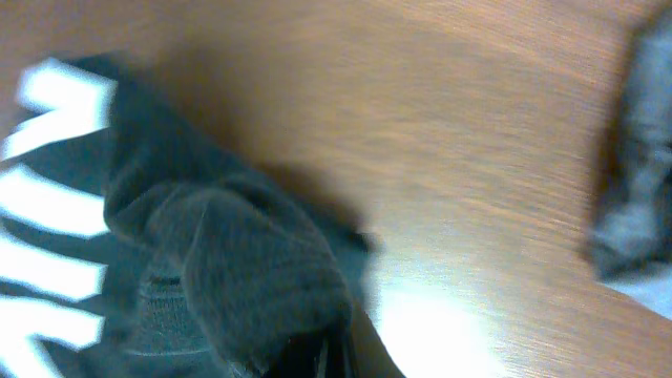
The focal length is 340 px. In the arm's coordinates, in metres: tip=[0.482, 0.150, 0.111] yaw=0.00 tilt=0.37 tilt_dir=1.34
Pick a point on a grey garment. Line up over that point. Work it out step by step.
Grey garment: pixel (633, 227)
Spot straight below the gripper: (317, 230)
Gap right in the image ≈ 0.190 m
Gap up in the image ≈ 0.004 m
Image right, in the arm's axes = (cos(yaw), sin(yaw)) = (cos(0.00), sin(0.00)) = (1.000, 0.000)
Image up, in the arm's axes = (-sin(yaw), cos(yaw)) = (0.000, 1.000)
Move = gap right × image right + gap up × image up = 0.190 × (1.000, 0.000) + 0.004 × (0.000, 1.000) = (0.190, 0.004) m
New position = tip + move = (0.482, 0.150) + (0.190, 0.004) = (0.672, 0.154) m
Length of the move = √(0.190² + 0.004²) = 0.190 m
Lined up before the move (within 0.02 m)? 0.190 ≥ 0.02, so no
